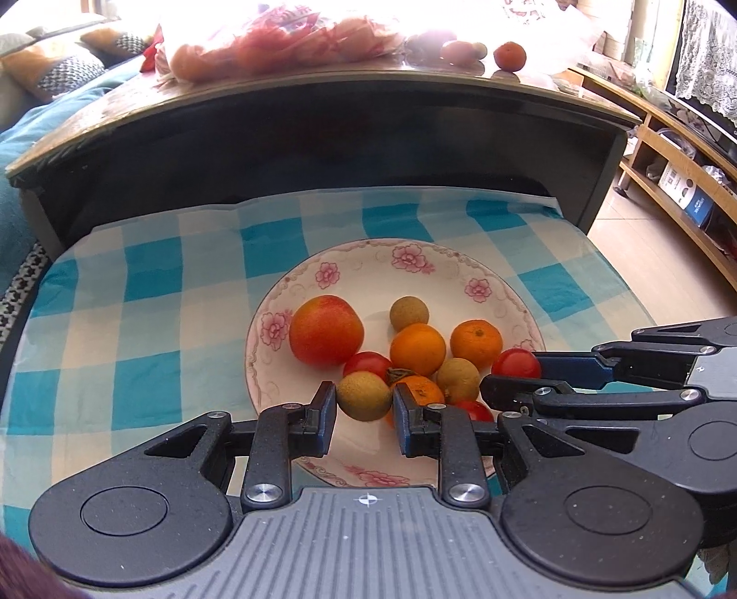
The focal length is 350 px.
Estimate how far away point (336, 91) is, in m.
0.21
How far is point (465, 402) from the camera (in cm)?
17.7
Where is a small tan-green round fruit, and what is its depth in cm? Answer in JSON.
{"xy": [363, 396], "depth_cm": 14.4}
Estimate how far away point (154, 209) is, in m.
0.25
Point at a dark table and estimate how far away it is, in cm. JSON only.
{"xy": [322, 120], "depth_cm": 23.5}
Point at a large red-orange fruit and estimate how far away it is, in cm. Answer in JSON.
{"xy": [325, 330], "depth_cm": 18.9}
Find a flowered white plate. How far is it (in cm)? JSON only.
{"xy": [406, 257], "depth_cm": 25.6}
